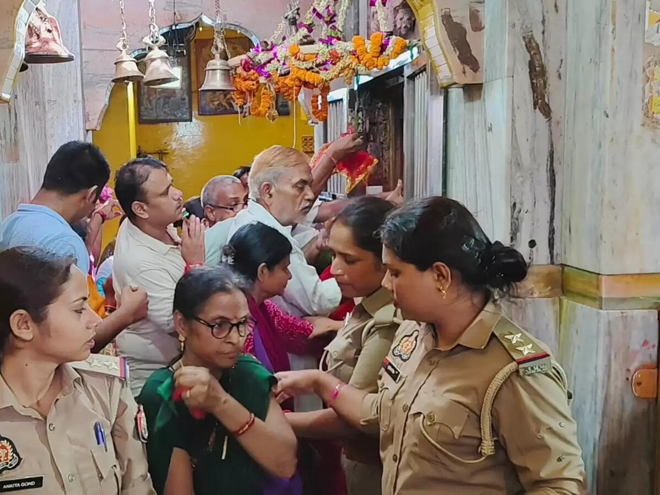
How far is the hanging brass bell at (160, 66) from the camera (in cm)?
577.7
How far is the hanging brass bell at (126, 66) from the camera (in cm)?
595.7
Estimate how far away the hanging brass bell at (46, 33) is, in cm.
366.8
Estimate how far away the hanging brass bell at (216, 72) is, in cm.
611.7
